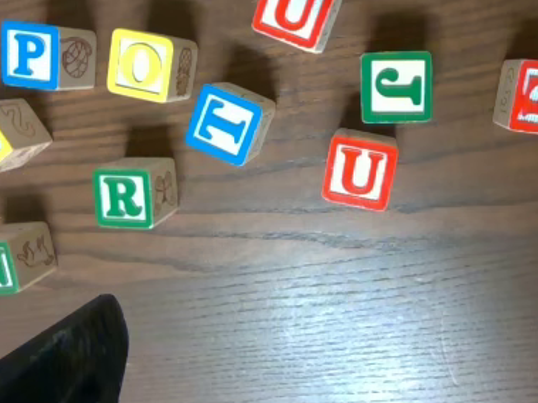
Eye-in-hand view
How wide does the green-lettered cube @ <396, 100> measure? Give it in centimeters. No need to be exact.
Approx. 3 centimeters
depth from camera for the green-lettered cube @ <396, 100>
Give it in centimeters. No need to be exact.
Approx. 20 centimeters
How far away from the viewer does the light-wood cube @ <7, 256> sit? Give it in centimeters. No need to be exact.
Approx. 24 centimeters
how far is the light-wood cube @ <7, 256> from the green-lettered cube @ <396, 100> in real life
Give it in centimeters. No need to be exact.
Approx. 21 centimeters
